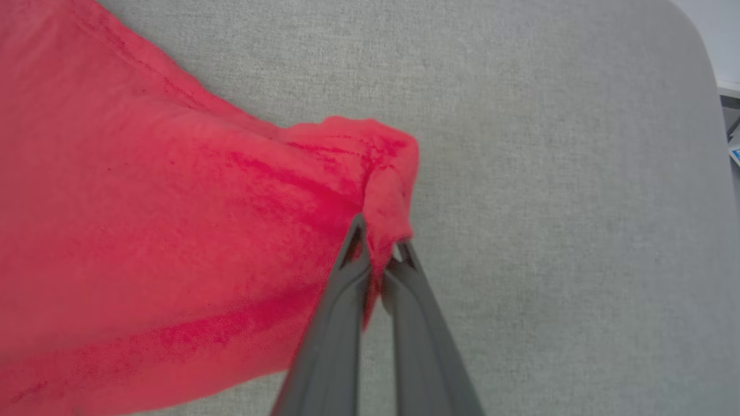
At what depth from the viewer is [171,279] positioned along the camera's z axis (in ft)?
0.523

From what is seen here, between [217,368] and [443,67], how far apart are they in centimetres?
22.2

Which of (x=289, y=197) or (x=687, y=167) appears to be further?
(x=687, y=167)

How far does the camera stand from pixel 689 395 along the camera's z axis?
0.614 ft

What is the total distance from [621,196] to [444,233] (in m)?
0.132

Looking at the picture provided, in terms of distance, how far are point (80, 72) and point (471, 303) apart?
26.5 centimetres

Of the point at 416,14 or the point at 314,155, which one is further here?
the point at 416,14

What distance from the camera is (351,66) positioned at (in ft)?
0.645

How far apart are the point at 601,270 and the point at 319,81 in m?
0.216

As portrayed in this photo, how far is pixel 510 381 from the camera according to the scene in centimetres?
17.9

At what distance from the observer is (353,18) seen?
8.07 inches

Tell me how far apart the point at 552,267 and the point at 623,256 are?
5.5 centimetres

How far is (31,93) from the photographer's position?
0.549 feet

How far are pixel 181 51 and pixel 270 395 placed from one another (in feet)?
0.674

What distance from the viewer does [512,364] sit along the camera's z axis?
18.1 cm

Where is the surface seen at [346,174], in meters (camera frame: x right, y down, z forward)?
(-0.013, -0.018, 0.163)

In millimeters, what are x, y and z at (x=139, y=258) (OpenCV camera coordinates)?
(-119, 26, 160)

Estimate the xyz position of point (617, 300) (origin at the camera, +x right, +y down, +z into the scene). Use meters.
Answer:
(0.159, 0.060, 0.195)

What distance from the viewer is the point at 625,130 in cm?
21.6
